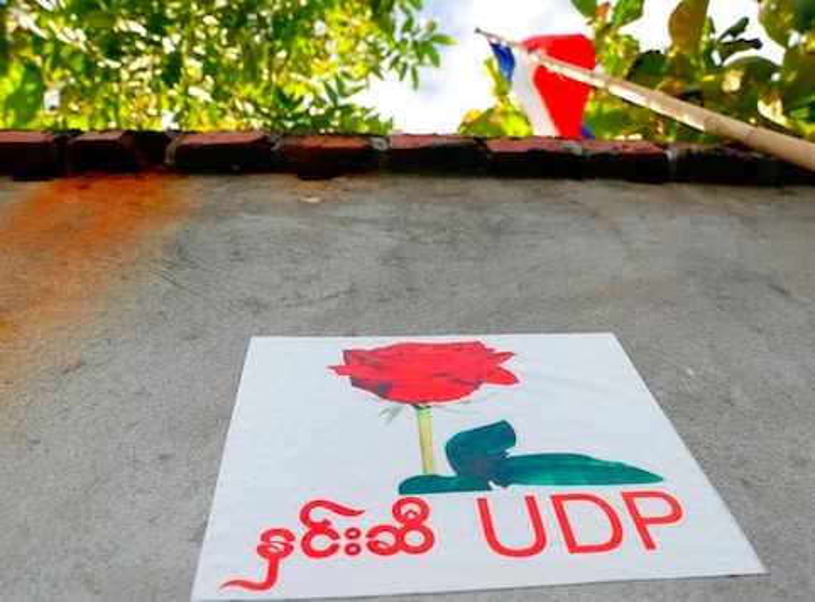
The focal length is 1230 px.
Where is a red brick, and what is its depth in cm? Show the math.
Location: (722, 164)
Opposite edges: (677, 159), (775, 171)
Size in the image = √((775 - 677)² + (171 - 159)²) = 99 px
Physical size ≈ 21.0 cm
Depth = focal length × physical size / size in the image = 1230 × 21.0 / 99 = 260.9 cm
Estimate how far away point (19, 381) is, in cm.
176.1
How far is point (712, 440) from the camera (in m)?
1.713
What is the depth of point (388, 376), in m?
1.810
